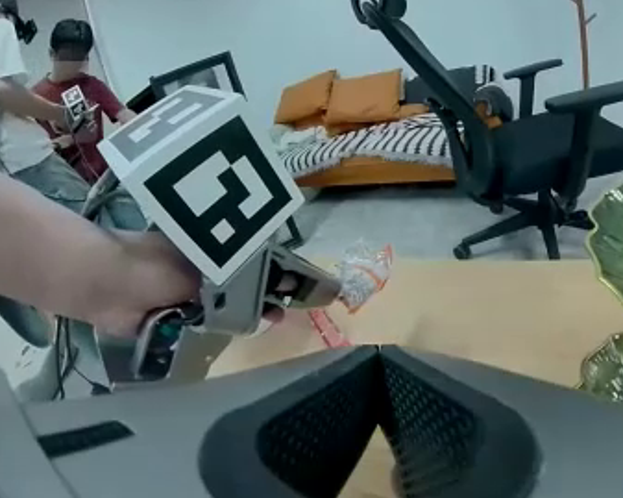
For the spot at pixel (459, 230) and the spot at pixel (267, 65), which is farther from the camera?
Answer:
spot at pixel (267, 65)
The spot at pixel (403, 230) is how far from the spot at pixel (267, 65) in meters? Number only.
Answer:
1.94
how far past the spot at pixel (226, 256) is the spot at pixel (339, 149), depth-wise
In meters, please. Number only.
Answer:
1.47
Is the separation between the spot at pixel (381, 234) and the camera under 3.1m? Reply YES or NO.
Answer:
YES
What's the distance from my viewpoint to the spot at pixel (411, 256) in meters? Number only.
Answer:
1.16
